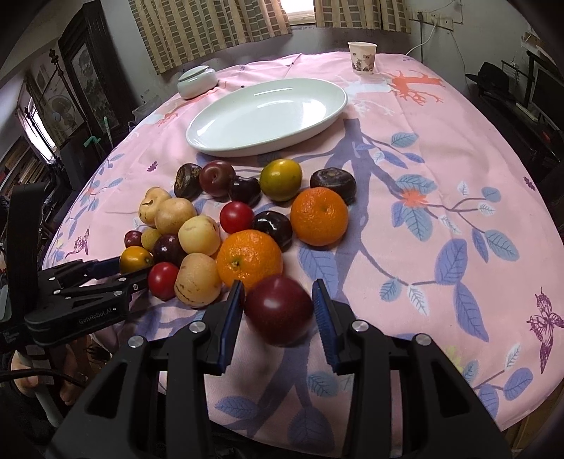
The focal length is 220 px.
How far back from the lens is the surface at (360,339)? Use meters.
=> About 0.067 m
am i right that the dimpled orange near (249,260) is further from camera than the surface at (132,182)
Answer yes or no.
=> No
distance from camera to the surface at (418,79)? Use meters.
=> About 0.322 m
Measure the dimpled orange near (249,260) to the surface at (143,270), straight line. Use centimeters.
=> About 10.6 cm
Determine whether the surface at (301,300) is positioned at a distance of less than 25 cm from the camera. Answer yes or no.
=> Yes
